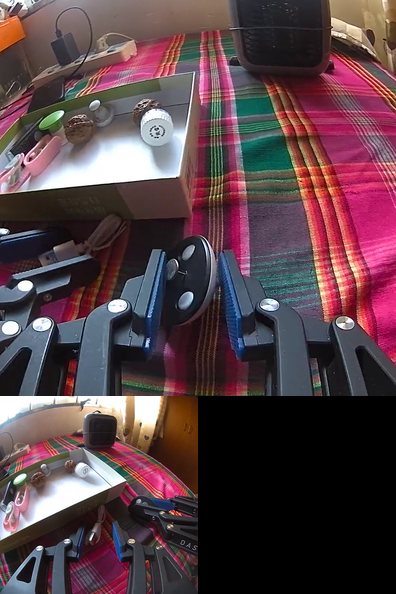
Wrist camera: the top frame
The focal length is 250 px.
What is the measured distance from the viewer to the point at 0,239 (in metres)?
0.12

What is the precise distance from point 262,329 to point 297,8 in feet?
0.94

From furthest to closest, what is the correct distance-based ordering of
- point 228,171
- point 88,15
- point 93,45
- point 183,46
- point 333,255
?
point 93,45
point 88,15
point 183,46
point 228,171
point 333,255

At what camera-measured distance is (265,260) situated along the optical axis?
13.2 centimetres

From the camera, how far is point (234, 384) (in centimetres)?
9.2

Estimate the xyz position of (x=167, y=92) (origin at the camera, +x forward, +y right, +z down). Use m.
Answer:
(0.241, -0.031, -0.108)

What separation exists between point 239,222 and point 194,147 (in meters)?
0.07

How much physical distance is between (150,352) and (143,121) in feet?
0.56

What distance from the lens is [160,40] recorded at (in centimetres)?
47.9

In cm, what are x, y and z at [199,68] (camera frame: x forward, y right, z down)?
(31.7, 0.4, -17.9)

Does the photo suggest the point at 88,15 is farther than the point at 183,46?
Yes

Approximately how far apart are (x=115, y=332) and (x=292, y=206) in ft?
0.41

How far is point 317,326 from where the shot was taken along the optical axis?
7.1 cm

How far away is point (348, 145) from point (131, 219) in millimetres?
178

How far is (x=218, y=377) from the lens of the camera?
0.313 ft

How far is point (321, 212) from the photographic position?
0.14m

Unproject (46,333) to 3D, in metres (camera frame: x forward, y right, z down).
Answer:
(0.061, -0.047, 0.043)

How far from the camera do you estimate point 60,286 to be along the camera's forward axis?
0.354 feet

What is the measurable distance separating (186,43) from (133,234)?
0.43 meters

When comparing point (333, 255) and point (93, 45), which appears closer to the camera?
point (333, 255)

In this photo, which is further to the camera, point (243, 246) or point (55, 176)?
point (55, 176)

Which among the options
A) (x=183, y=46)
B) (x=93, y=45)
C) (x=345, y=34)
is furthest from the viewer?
(x=93, y=45)

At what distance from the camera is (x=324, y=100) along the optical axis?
226 mm
